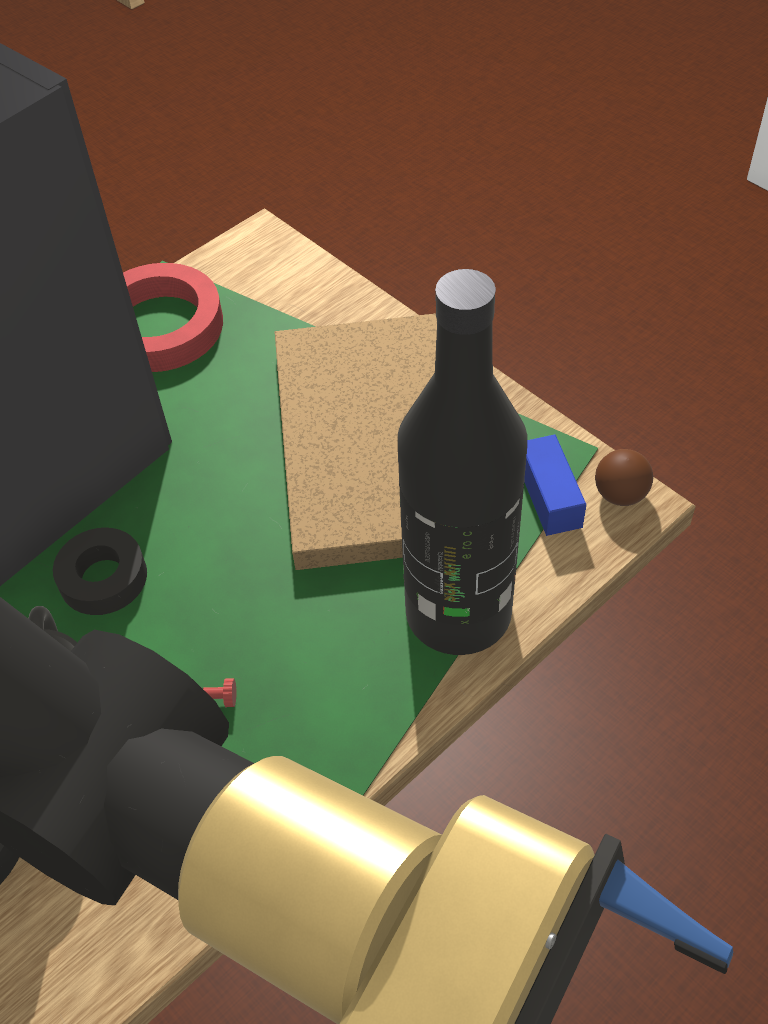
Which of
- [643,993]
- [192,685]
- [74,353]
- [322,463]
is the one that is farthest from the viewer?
[643,993]

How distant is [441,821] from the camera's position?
1626 millimetres

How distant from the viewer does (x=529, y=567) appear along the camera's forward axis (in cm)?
83.3

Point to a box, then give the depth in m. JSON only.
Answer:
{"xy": [349, 433], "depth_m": 0.885}

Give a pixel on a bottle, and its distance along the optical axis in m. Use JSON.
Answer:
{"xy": [461, 481], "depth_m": 0.639}

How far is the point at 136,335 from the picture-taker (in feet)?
2.690

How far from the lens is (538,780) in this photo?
1657 mm

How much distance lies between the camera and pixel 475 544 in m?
0.685

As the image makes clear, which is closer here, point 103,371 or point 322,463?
point 103,371

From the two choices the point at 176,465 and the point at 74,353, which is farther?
the point at 176,465

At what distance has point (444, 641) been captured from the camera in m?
0.778

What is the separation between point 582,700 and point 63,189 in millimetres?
1247

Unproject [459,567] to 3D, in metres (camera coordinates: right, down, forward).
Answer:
(0.047, 0.034, 0.704)

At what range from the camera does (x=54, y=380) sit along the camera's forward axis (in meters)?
0.774

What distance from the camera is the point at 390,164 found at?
254.9 centimetres

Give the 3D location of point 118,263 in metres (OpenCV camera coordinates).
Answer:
(-0.179, -0.168, 0.769)

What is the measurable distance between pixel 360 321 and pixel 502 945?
2.346 feet

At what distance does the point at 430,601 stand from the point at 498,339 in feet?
4.993

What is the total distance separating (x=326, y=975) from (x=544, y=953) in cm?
6.8
